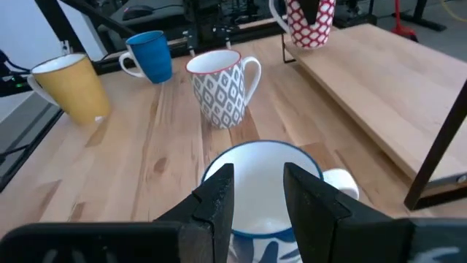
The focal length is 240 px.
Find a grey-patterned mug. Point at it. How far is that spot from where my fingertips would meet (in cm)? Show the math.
Where the fingertips would meet: pixel (261, 173), depth: about 10.9 cm
Grey-patterned mug: pixel (221, 80), depth: about 32.8 cm
Ahead = object depth - fingertip depth = 32.8 - 10.9 = 21.9 cm
Right of the fingertips: about -3.3 cm
Down from the fingertips: about -9.0 cm
Distance = sqrt(ahead^2 + right^2 + down^2) = sqrt(21.9^2 + (-3.3)^2 + (-9.0)^2) = 23.9 cm
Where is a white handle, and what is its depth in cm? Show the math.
Location: (338, 177)
Edges: (327, 171), (357, 189)
Apparent size = sqrt((357 - 327)^2 + (189 - 171)^2) = 35 px
Real size: about 2.5 cm
Distance from the camera = focal length * real size / apparent size = 240 * 2.5 / 35 = 17.1 cm
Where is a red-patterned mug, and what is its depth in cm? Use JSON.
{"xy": [310, 14], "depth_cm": 38.1}
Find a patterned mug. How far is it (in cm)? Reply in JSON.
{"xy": [263, 243], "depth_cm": 13.5}
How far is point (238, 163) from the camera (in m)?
0.193
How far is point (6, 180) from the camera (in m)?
0.373
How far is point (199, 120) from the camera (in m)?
0.421
